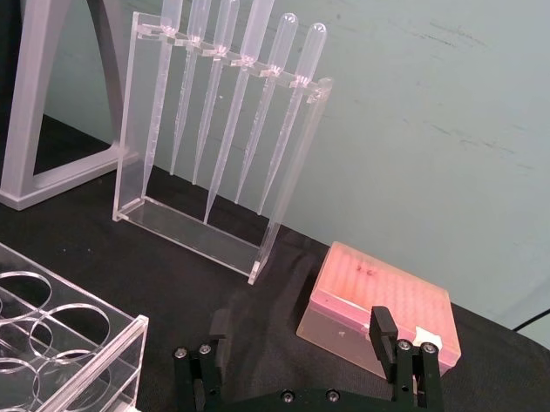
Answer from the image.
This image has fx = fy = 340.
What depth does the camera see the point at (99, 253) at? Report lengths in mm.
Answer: It's roughly 309 millimeters from the lens.
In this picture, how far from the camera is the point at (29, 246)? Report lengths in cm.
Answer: Depth: 29.4 centimeters.
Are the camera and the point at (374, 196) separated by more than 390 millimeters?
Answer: Yes
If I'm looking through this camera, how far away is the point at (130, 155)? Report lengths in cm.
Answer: Roughly 31.7 centimeters.
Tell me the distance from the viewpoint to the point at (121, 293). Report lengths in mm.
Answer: Depth: 284 millimeters.
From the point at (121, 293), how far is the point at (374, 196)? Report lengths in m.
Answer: About 0.547 meters.
